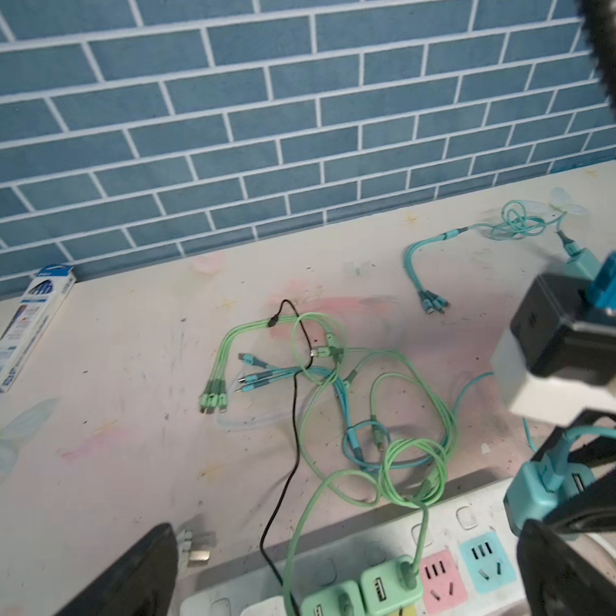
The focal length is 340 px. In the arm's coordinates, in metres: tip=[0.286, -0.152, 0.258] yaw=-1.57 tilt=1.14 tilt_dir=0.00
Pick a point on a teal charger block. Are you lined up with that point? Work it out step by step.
Teal charger block: pixel (342, 591)
Spot straight below the gripper: (340, 593)
Offset right in the image ≈ 0.001 m
Offset up in the image ≈ 0.002 m
Image right, in the arm's axes = (cos(yaw), sin(yaw)) = (cos(-1.57), sin(-1.57)) = (0.001, -1.000)
Image up, in the arm's axes = (-sin(yaw), cos(yaw)) = (1.000, 0.001)
Move = offset right · image right + offset up · image up = 0.001 · (0.001, -1.000) + 0.002 · (1.000, 0.001) = (0.002, -0.001) m
Target = tip + move = (0.286, -0.152) + (0.002, -0.001) = (0.288, -0.153) m
Length of the move = √(0.002² + (-0.001)²) = 0.002 m
Lined up (within 0.02 m)? 0.002 < 0.02, so yes
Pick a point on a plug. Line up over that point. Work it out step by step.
Plug: pixel (389, 582)
Spot straight below the gripper: (340, 593)
Offset right in the image ≈ 0.033 m
Offset up in the image ≈ 0.006 m
Image right, in the arm's axes = (cos(yaw), sin(yaw)) = (cos(-1.57), sin(-1.57)) = (0.001, -1.000)
Image up, in the arm's axes = (-sin(yaw), cos(yaw)) = (1.000, 0.001)
Move = offset right · image right + offset up · image up = 0.033 · (0.001, -1.000) + 0.006 · (1.000, 0.001) = (0.006, -0.033) m
Target = tip + move = (0.286, -0.152) + (0.006, -0.033) = (0.292, -0.185) m
Length of the move = √(0.006² + (-0.033)²) = 0.034 m
Already lined up (within 0.02 m)? 0.034 ≥ 0.02, so no
